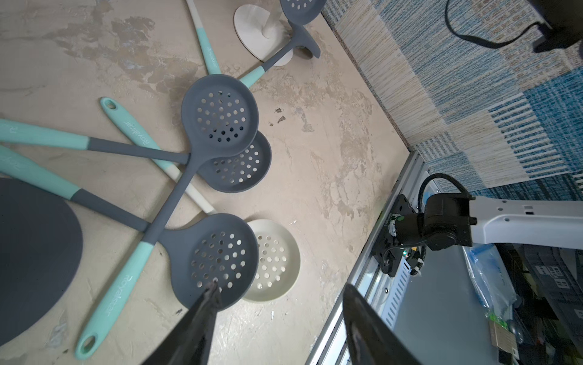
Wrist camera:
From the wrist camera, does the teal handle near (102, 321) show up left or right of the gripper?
left
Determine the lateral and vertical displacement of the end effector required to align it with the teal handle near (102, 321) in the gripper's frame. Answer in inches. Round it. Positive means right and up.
(-7, -4)
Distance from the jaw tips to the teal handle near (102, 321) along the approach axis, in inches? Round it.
2
